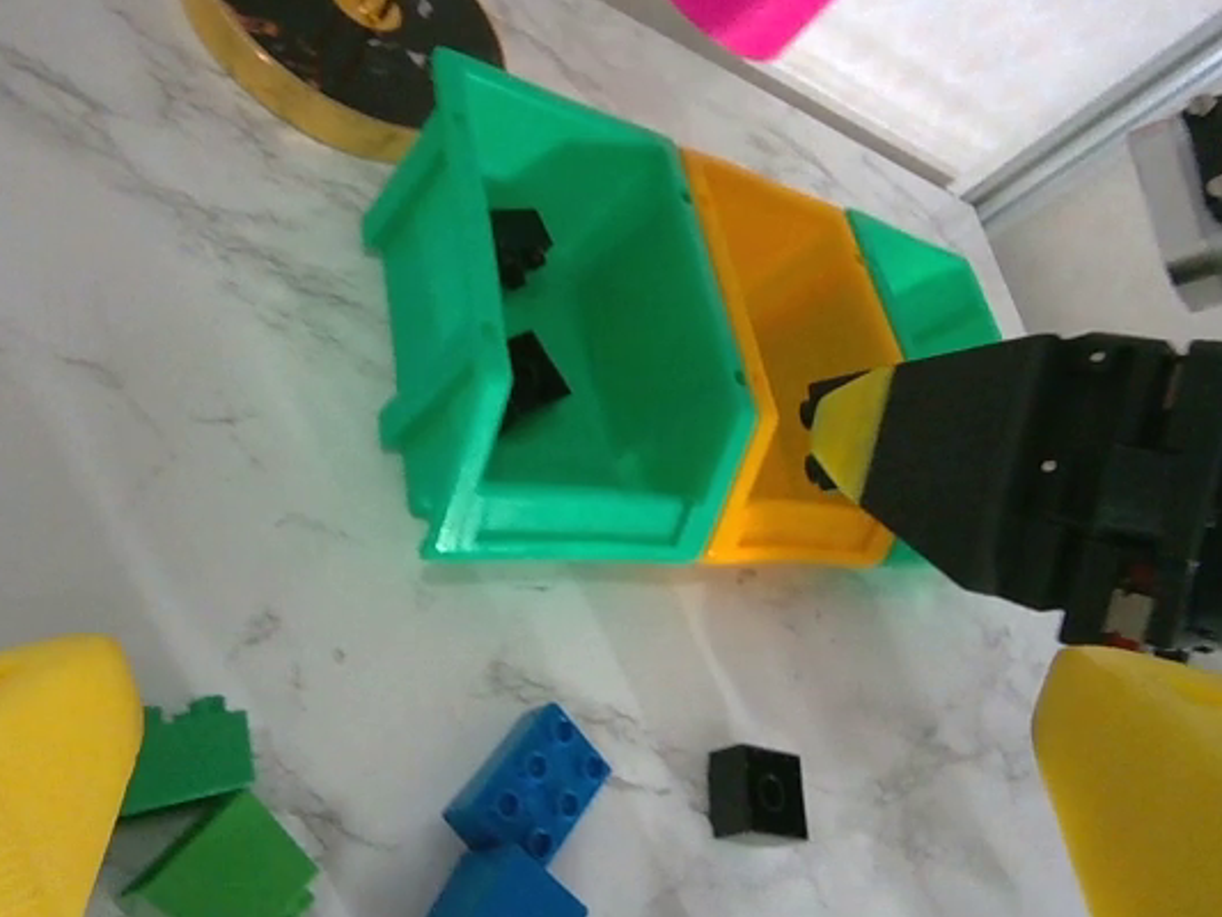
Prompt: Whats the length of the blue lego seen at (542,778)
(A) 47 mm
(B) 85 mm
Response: A

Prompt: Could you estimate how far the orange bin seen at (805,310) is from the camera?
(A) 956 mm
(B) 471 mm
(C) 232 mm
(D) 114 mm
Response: B

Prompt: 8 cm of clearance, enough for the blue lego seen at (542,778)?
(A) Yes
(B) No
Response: A

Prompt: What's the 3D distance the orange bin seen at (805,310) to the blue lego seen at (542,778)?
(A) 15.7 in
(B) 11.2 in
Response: B

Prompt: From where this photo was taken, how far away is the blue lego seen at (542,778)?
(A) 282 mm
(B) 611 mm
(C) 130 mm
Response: A

